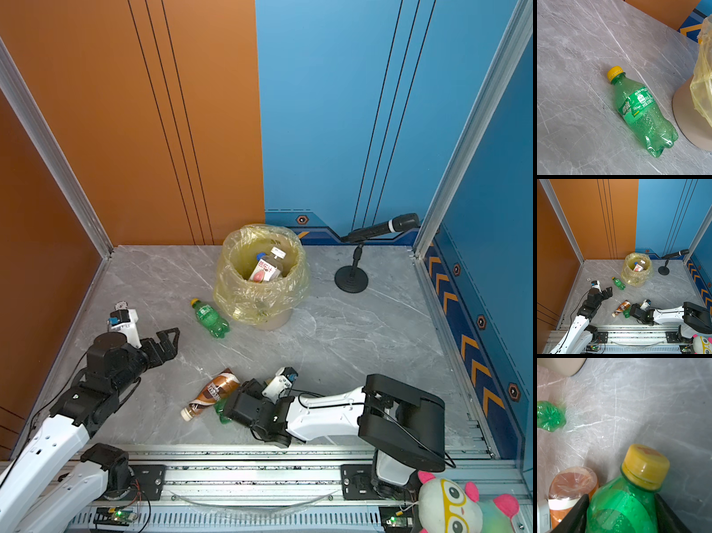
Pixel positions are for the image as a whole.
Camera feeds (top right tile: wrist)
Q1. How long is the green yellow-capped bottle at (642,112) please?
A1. 15.6 cm.

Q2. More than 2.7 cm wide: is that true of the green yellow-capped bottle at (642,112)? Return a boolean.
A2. True

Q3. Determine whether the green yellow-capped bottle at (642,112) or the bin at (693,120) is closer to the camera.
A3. The green yellow-capped bottle.

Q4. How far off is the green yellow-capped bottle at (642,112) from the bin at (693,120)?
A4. 12.0 cm.

